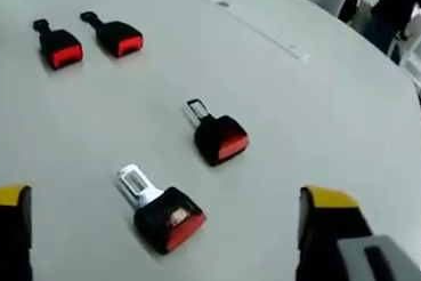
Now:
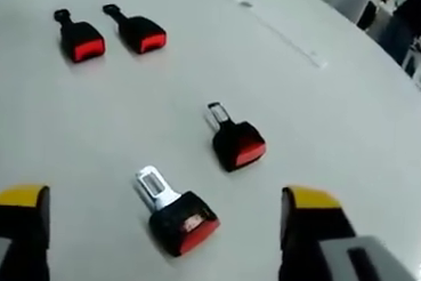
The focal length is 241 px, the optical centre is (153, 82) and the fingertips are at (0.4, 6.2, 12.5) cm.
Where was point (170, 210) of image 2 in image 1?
[154, 206]
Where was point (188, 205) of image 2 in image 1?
[172, 200]
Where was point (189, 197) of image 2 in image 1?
[173, 192]
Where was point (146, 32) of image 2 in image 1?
[122, 35]
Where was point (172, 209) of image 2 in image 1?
[156, 205]
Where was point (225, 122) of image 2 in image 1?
[205, 118]
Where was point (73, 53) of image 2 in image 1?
[52, 59]
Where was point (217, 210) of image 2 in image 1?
[202, 205]
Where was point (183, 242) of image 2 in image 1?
[169, 239]
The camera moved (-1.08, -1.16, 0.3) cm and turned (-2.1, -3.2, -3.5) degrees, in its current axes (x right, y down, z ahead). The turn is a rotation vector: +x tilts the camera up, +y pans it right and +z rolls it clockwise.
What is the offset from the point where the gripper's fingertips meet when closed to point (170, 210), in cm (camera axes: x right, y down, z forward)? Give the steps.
In image 1: (154, 206)
Lens distortion: too large to triangulate
Estimated depth ≈ 18.4 cm
Right of the camera ≈ 1.5 cm
Down from the camera ≈ 10.8 cm
Offset = (right, down, depth) − fingertips = (1.5, 10.8, 18.4) − (0.4, 6.2, 12.5) = (1.1, 4.6, 5.9) cm
If I closed now, would that point be between the fingertips? no
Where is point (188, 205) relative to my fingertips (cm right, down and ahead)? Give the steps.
In image 1: (172, 200)
Lens distortion: too large to triangulate
Estimated depth ≈ 18.7 cm
Right of the camera ≈ 3.0 cm
Down from the camera ≈ 10.5 cm
Offset = (right, down, depth) − fingertips = (3.0, 10.5, 18.7) − (0.4, 6.2, 12.5) = (2.6, 4.3, 6.2) cm
If I closed now, would that point be between the fingertips? no
